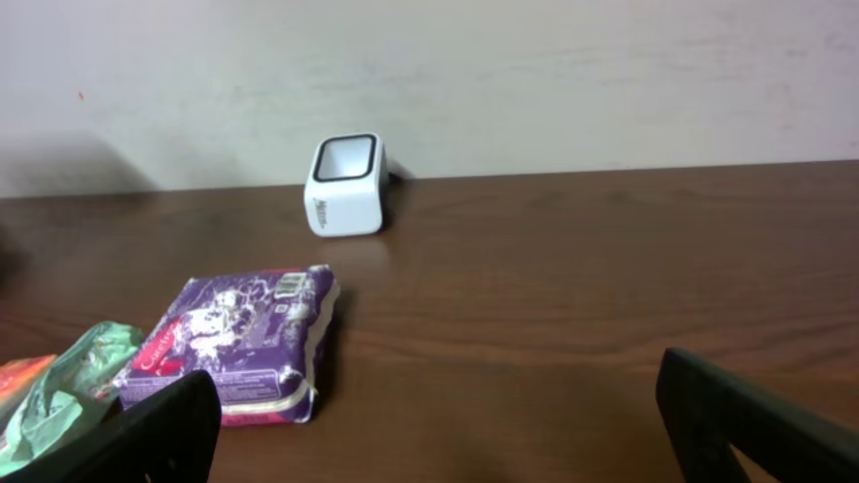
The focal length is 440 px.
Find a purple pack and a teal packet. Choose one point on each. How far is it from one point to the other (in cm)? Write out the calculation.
Purple pack: pixel (239, 329), depth ≈ 29.8 cm
Teal packet: pixel (63, 407), depth ≈ 28.9 cm
Offset in the image plane ≈ 12.5 cm
Depth offset = 29.8 - 28.9 = 0.9 cm
Straight-line distance = √(offset in the image plane² + depth offset²) = √(12.5² + 0.9²) = 12.5 cm
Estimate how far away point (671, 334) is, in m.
0.32
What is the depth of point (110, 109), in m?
0.68
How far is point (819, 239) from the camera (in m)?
0.39
